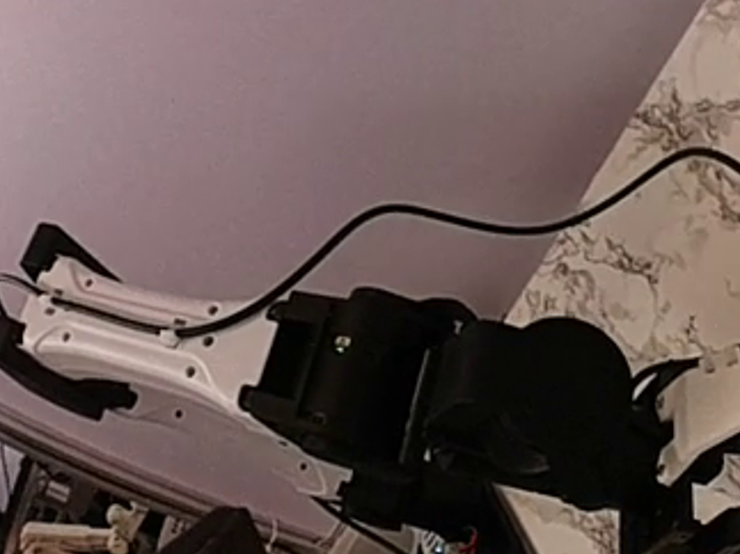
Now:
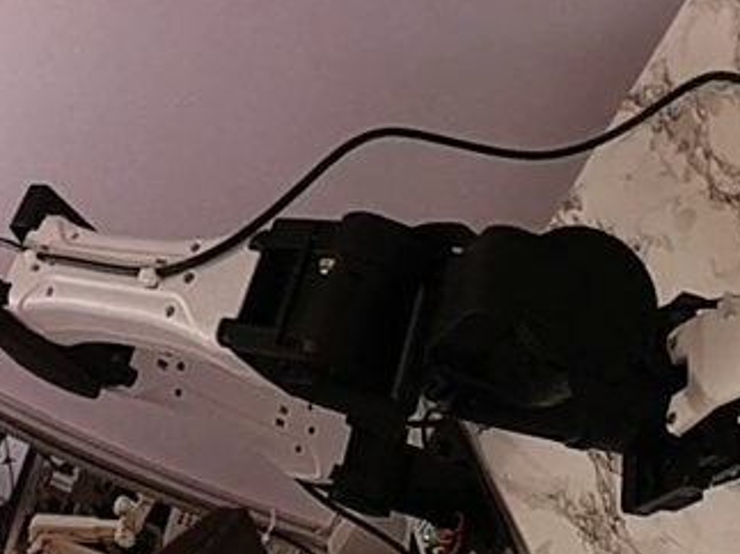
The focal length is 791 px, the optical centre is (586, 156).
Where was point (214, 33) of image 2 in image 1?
[223, 45]
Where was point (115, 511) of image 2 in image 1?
[108, 520]
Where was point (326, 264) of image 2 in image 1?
moved
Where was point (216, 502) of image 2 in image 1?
[213, 509]
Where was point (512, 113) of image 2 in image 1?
[519, 129]
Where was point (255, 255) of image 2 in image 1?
moved
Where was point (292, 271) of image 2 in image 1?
moved
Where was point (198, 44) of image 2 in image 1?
[207, 56]
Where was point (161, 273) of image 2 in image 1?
moved
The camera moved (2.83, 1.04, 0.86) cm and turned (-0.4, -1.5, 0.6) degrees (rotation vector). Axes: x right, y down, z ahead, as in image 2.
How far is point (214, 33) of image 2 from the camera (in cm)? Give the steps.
Match in image 1: (223, 45)
Lens distortion: too large to triangulate
Depth ≈ 69.0 cm
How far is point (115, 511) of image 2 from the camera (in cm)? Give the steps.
Match in image 1: (108, 520)
Lens distortion: too large to triangulate
Depth ≈ 112.5 cm
